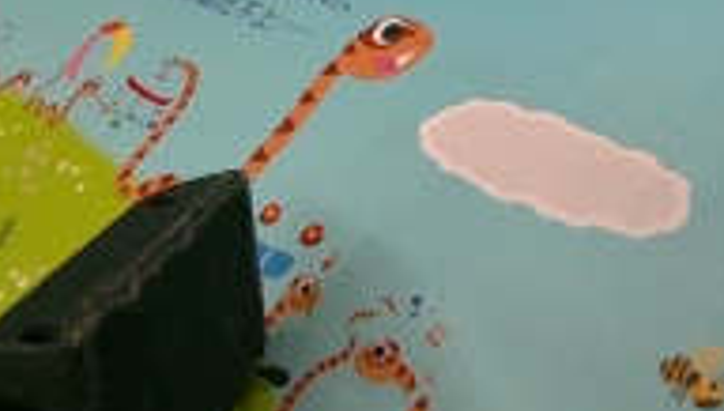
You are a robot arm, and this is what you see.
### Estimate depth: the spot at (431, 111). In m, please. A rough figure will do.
That's 0.10 m.

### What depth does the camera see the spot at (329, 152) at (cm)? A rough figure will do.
Depth: 11 cm.

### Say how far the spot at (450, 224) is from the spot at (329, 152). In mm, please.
roughly 22 mm

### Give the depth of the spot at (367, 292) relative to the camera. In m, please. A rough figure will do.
The camera is 0.09 m from the spot at (367, 292).

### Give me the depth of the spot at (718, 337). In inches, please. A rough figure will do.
Looks like 3 in.

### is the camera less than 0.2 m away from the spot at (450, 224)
yep

